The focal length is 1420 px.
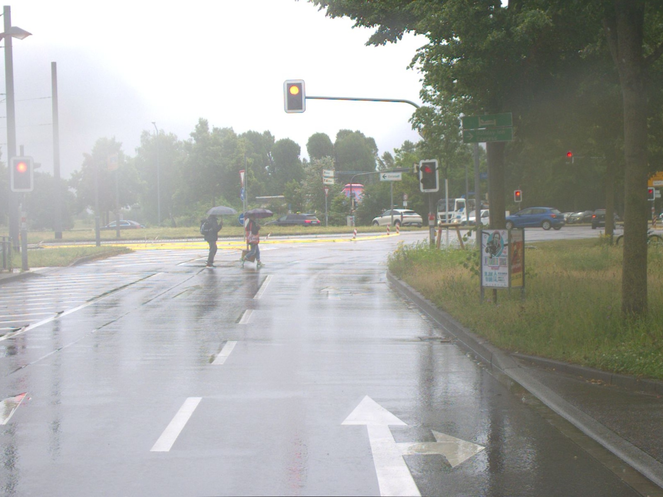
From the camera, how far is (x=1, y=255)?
112ft

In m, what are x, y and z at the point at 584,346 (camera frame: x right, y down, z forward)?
(2.63, 1.01, 14.79)

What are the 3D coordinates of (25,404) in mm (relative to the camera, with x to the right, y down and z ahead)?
(-2505, 1272, 11582)

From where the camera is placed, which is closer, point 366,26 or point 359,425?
point 359,425

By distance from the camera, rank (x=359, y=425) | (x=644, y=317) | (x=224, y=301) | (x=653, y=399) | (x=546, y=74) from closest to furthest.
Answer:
(x=359, y=425) < (x=653, y=399) < (x=644, y=317) < (x=546, y=74) < (x=224, y=301)

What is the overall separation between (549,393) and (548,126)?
13.1 metres

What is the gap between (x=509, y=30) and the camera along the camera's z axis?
22129 millimetres

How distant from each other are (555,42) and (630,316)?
382 inches

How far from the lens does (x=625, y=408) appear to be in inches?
450

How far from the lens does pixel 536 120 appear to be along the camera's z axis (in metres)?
22.9

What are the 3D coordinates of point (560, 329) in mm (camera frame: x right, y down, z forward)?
(2489, 881, 15513)

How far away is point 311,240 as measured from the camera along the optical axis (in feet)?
206

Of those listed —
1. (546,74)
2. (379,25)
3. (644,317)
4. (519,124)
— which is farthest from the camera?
(379,25)

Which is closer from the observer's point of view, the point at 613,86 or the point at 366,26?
the point at 613,86

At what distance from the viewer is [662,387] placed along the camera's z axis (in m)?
12.2

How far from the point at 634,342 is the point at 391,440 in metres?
5.37

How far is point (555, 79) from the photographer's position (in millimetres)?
23590

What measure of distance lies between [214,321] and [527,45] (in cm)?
2051

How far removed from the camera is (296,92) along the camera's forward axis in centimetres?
4276

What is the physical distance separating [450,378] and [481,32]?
20.5 m

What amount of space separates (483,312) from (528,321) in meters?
2.69

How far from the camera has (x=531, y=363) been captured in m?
14.9

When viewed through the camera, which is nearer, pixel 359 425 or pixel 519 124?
pixel 359 425
